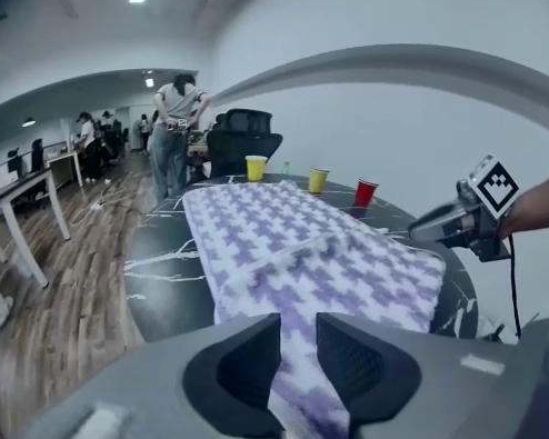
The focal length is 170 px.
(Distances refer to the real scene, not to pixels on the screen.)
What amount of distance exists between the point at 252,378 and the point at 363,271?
208mm

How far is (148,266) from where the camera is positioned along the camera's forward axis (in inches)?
8.24

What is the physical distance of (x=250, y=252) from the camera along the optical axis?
0.24 m

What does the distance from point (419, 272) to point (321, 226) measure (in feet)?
0.67

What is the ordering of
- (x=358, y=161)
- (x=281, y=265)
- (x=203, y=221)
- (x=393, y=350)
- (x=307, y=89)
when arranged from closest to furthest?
(x=393, y=350), (x=281, y=265), (x=203, y=221), (x=358, y=161), (x=307, y=89)

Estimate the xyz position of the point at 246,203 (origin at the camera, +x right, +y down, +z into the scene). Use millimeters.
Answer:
(-66, -37, 391)

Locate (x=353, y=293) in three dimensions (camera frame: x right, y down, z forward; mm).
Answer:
(98, 93, 182)

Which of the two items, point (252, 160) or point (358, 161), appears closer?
point (252, 160)

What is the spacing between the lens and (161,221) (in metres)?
0.31

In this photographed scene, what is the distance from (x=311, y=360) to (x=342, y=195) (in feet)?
1.85

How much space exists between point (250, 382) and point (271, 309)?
0.10 m

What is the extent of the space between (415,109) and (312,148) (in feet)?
2.52

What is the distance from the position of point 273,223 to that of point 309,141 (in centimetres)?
117.7

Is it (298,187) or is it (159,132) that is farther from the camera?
(159,132)

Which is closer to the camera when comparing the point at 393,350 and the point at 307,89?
the point at 393,350

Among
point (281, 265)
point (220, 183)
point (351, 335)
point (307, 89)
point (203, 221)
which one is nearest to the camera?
point (351, 335)

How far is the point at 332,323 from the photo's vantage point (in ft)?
0.28

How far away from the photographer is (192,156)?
152.0cm

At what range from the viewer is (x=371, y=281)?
0.20m

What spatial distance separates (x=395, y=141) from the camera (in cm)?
74.5

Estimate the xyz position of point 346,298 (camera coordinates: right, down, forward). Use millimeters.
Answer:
(85, 95, 176)

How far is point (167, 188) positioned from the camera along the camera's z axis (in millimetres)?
1613

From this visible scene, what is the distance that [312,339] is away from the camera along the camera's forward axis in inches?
5.34
